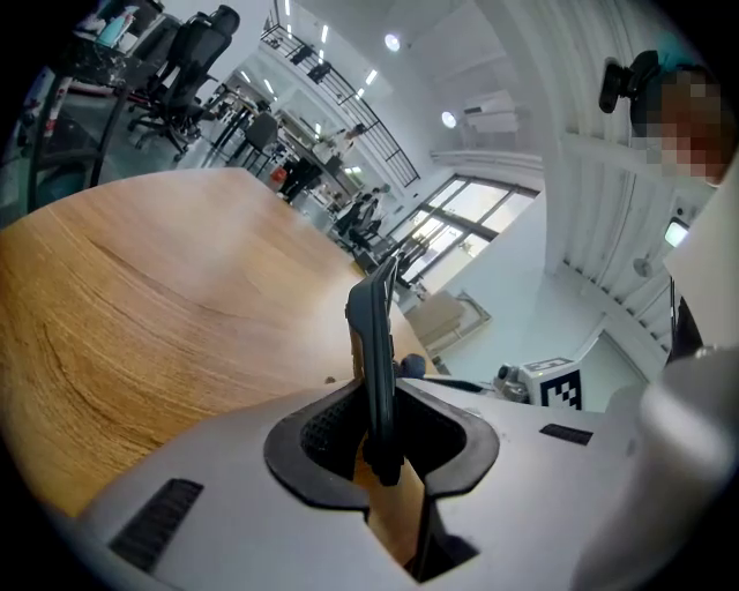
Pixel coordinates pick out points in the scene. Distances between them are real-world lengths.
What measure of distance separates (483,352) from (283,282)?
278.0cm

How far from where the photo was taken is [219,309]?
0.505 feet

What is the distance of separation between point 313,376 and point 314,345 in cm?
5.4

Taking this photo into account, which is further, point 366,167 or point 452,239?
point 366,167

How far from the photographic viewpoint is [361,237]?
324.6 cm

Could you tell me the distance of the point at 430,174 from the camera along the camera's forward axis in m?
5.633

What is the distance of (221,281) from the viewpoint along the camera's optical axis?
0.179m

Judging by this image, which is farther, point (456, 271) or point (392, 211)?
point (392, 211)

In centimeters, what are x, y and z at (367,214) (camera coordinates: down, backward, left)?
(-144.5, -307.1, 13.0)

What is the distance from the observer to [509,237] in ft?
9.141

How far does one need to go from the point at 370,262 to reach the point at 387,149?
6.307 metres

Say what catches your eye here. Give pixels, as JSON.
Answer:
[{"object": "calculator", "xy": [377, 345]}]

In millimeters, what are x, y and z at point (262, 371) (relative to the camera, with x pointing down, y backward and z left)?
(81, -151, 114)

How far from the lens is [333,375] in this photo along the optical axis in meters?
0.228

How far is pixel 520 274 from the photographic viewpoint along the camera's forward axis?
240.8cm

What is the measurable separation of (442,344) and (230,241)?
8.890 ft

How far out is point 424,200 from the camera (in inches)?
220.50

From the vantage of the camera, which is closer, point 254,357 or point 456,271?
point 254,357
